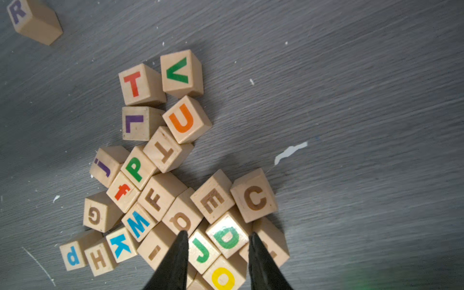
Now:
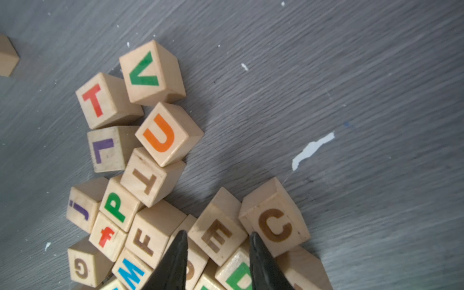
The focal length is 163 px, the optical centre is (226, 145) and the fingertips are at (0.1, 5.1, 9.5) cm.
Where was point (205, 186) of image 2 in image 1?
[206, 167]
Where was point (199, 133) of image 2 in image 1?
[209, 124]
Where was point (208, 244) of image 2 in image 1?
[204, 206]
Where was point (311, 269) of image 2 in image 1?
[276, 235]
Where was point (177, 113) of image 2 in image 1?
[197, 106]
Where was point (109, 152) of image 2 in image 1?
[138, 125]
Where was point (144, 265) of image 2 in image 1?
[150, 218]
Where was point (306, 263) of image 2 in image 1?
[273, 231]
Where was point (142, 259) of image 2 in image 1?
[149, 212]
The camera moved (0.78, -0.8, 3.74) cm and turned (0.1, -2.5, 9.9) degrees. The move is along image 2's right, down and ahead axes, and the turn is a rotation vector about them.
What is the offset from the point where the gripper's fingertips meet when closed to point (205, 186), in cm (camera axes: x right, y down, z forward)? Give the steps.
Match in image 1: (206, 167)
Lens distortion: small
Corrected for the turn = (206, 167) rotated by (-0.1, 2.5, -9.9) degrees = (217, 170)
Parallax in y = 170 - 186 = -16 px
Pixels from centre = 170 - 145 = 25 px
Depth = (focal length × move down - pixels from centre × move ahead) / parallax = (163 × (-0.8) - 25 × 3.74) / (-16) = (-130.4 - 93.5) / (-16) = -223.9 / (-16) = 14.0 cm
Right of the camera ≈ -1.8 cm
Down from the camera ≈ 3.3 cm
From the fingertips = (right, down, depth) - fingertips = (-1.8, 3.3, 14.0) - (0.1, 5.1, 9.5) = (-1.9, -1.8, 4.5) cm
Is that point where the fingertips would close? no
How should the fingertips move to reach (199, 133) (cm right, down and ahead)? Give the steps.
Match in image 1: (209, 124)
Lens distortion: small
Corrected for the turn = (209, 124) rotated by (-0.1, 2.5, -9.9) degrees = (213, 127)
Parallax in x = 213 - 199 = 14 px
Pixels from centre = 213 - 226 = -13 px
Depth = (focal length × move right - pixels from centre × move ahead) / parallax = (163 × 0.78 - (-13) × 3.74) / 14 = (127.14 - (-48.62)) / 14 = 175.76 / 14 = 12.6 cm
Right of the camera = (x - centre x) × depth / focal length = (199 - 226) × 12.6 / 163 = -2.1 cm
Down from the camera = (y - centre y) × depth / focal length = (133 - 145) × 12.6 / 163 = -0.9 cm
From the fingertips = (right, down, depth) - fingertips = (-2.1, -0.9, 12.6) - (0.1, 5.1, 9.5) = (-2.2, -6.0, 3.1) cm
Is that point where the fingertips would close? no
